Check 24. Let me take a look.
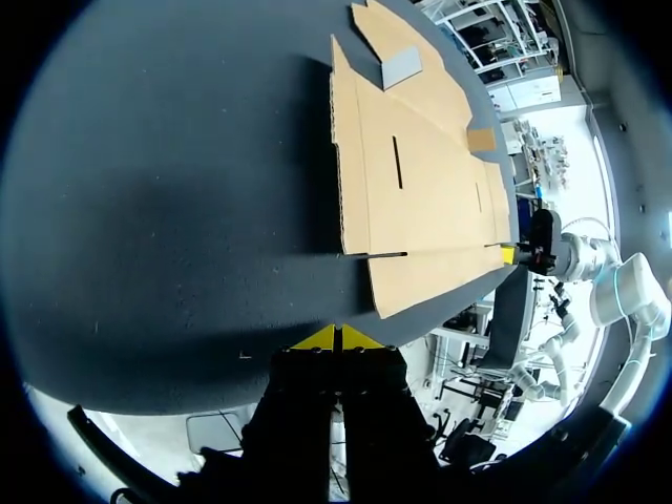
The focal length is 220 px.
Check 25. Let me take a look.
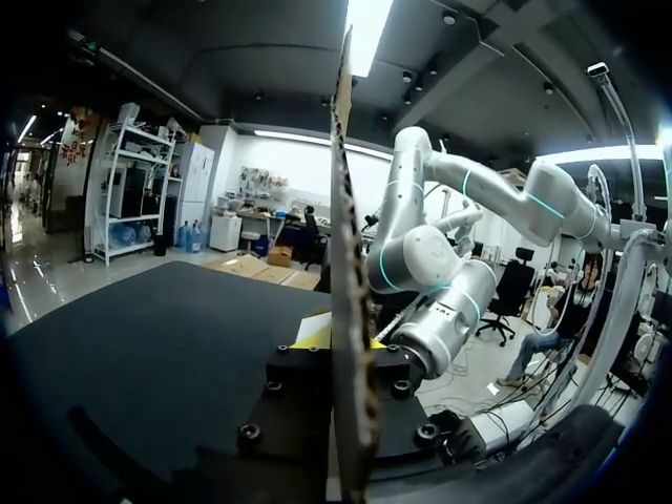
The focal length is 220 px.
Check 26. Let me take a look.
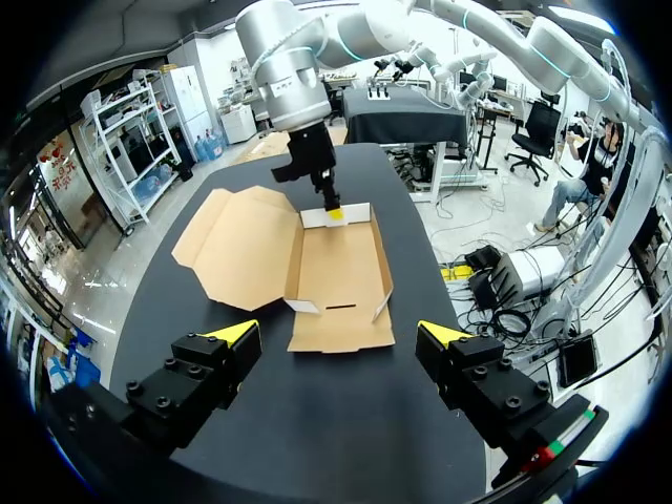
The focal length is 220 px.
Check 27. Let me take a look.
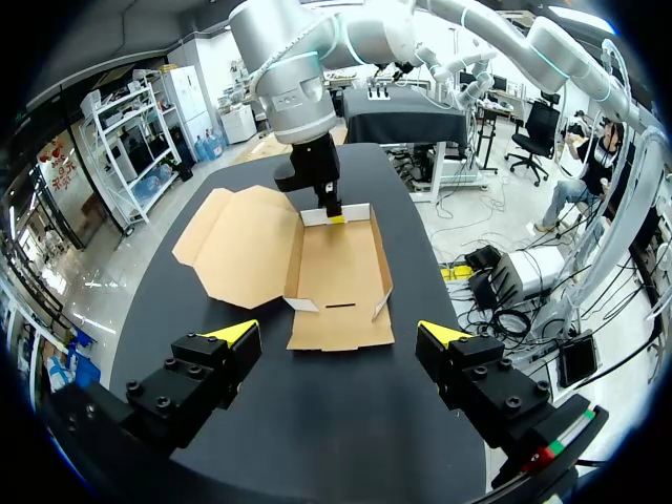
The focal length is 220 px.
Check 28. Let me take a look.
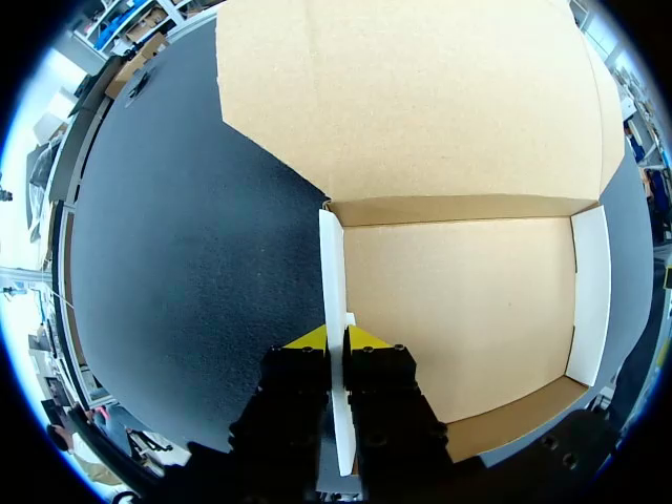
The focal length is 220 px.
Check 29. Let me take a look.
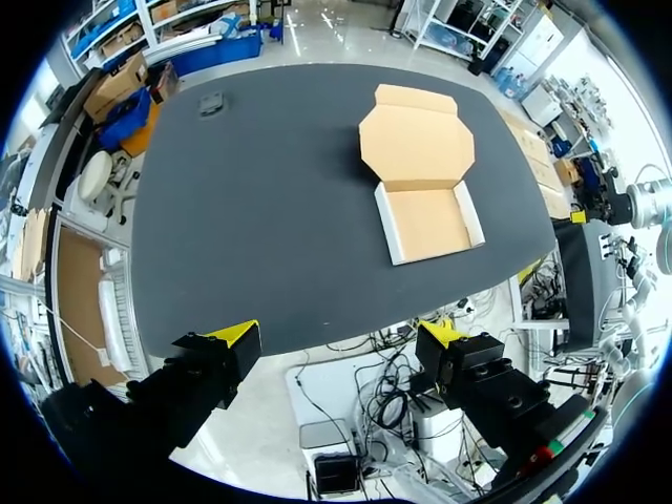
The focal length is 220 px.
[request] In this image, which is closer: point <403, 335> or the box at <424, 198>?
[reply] It looks like the box at <424, 198> is nearer.
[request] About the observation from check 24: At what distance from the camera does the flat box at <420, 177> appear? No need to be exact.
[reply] Around 17 centimeters.
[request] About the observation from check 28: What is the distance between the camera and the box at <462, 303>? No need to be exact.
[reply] It's roughly 11 centimeters from the lens.
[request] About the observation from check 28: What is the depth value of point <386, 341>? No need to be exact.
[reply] I'd estimate 11 centimeters.
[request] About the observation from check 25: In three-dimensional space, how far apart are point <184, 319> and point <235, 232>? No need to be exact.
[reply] Roughly 379 centimeters.
